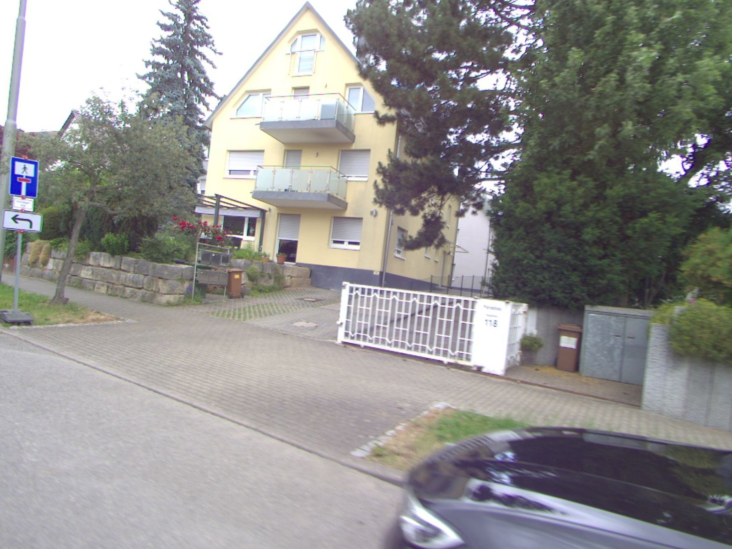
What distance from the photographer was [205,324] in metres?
10.5

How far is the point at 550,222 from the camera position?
28.6 ft

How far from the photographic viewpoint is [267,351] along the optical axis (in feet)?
27.0

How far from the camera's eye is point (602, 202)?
8.13m

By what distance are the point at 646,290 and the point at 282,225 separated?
47.9 feet

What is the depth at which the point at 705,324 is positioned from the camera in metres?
6.03

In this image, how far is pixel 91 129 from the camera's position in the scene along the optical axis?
10.2m

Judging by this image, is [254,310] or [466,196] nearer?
[466,196]

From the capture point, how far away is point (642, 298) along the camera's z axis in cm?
1015

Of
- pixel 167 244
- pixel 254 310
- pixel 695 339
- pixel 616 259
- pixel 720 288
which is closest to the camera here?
pixel 695 339

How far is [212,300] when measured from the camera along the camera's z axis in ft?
46.6

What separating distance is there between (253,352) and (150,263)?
7237 millimetres

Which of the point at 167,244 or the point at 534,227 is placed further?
the point at 167,244

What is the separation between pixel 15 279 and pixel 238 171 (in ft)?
32.0

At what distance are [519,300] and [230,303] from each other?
875 cm

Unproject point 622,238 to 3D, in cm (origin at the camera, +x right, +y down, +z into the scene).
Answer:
(479, -64, 839)

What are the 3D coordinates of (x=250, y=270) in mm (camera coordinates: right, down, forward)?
(-4045, -130, 15772)

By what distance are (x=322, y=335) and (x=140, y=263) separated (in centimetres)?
671

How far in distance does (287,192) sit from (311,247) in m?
3.01

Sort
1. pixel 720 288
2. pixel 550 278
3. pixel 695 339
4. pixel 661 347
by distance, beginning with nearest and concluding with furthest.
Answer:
pixel 695 339
pixel 661 347
pixel 720 288
pixel 550 278

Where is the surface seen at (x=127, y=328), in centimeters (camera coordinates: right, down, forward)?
(-475, 104, 902)

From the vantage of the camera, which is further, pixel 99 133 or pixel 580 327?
pixel 99 133

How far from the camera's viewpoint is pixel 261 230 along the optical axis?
810 inches
